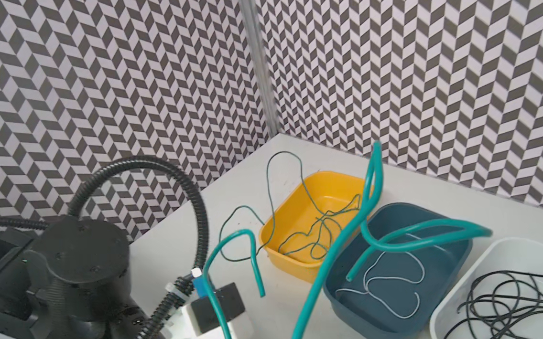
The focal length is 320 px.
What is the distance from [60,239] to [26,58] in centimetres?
54.1

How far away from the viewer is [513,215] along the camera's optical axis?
60.6cm

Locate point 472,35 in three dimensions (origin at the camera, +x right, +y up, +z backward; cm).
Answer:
(34.2, 21.2, -56.2)

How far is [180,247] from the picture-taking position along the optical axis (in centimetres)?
76.8

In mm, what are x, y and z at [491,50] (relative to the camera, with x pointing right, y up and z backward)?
(368, 185, -553)

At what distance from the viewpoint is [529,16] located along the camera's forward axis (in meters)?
0.49

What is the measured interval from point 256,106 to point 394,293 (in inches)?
27.20

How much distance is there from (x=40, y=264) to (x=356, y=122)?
0.75 m

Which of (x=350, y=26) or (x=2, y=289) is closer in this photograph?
(x=2, y=289)

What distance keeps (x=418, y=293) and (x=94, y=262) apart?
49.5 centimetres

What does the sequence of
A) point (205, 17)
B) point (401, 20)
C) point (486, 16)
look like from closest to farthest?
point (486, 16) → point (401, 20) → point (205, 17)

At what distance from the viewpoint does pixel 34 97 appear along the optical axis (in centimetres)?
63.3

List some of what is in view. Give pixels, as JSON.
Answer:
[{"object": "thick teal cable", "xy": [312, 290]}]

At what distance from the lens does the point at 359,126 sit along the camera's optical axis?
2.764 ft

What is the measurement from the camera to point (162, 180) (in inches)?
33.95

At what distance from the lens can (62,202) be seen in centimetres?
70.0

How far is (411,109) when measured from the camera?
71.3 centimetres

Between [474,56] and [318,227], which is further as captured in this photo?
[318,227]
